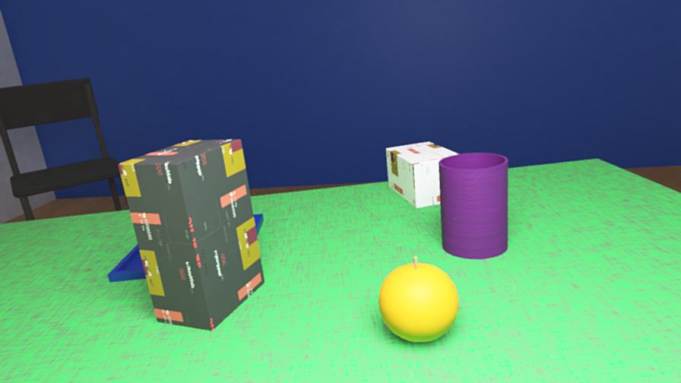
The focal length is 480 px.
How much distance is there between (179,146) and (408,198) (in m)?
0.368

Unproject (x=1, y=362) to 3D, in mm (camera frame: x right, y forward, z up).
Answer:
(-303, 429, -153)

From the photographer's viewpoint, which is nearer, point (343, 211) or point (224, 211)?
point (224, 211)

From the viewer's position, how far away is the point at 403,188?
739 mm

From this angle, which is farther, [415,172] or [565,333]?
[415,172]

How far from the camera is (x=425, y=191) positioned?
694 millimetres

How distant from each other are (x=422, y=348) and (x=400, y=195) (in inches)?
15.61

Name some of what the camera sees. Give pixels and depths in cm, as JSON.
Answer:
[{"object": "box", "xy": [194, 230], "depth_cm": 41.7}, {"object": "mug", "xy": [474, 205], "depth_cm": 50.6}]

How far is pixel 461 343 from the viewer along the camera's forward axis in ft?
1.269

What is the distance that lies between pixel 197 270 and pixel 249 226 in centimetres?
8.4

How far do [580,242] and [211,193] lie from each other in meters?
0.401

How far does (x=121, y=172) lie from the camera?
0.422m

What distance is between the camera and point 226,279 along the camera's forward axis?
459 mm

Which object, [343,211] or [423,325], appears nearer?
[423,325]

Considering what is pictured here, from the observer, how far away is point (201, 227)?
42.5 cm

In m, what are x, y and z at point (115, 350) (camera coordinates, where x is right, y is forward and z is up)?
(-0.200, 0.428, -0.142)

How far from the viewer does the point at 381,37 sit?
283.9 centimetres

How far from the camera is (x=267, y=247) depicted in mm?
618
